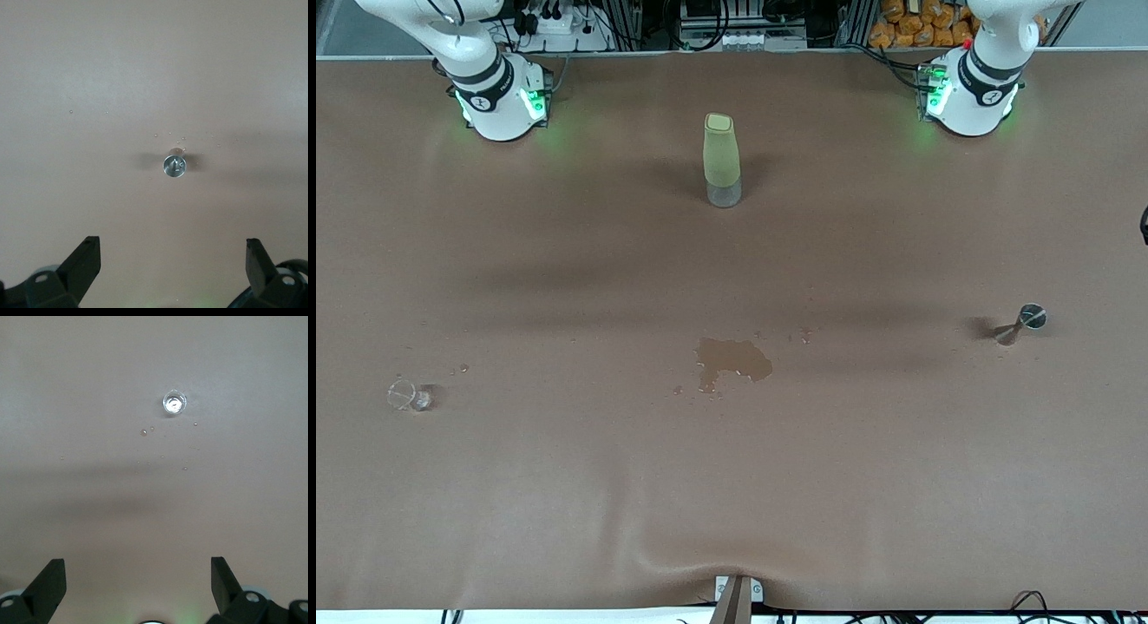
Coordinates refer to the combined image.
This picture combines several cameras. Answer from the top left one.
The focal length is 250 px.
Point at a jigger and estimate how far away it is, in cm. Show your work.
Pixel: (174, 165)
Edge pixels: (163, 166), (186, 166)
Apparent span = 186 − 163 = 23 px
Actual span ≈ 5.0 cm
Depth = focal length × actual span / apparent span = 250 × 5.0 / 23 = 54.3 cm
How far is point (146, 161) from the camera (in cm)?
63.4
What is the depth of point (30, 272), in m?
0.693
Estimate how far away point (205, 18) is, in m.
0.570
